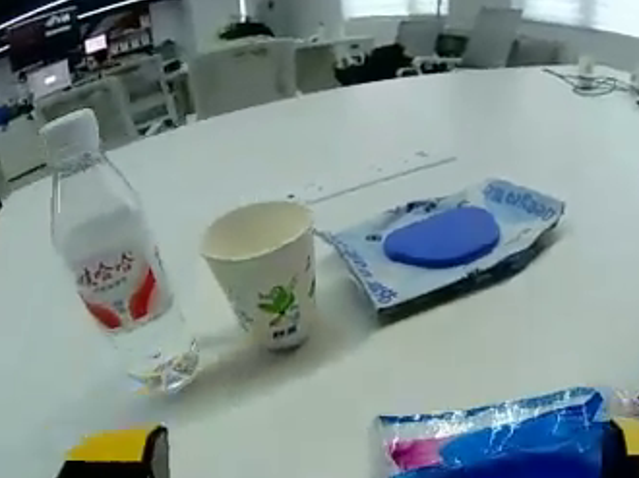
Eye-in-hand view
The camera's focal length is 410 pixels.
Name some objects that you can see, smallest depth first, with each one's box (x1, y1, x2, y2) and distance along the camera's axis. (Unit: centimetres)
- clear plastic bottle: [41, 110, 199, 393], 17.2 cm
- paper cup: [201, 201, 316, 350], 21.4 cm
- blue oval object: [383, 205, 502, 269], 34.7 cm
- black cable: [546, 70, 633, 97], 103.4 cm
- office chair: [190, 39, 296, 118], 169.0 cm
- office chair: [116, 56, 178, 137], 245.5 cm
- office chair: [395, 17, 441, 58], 266.2 cm

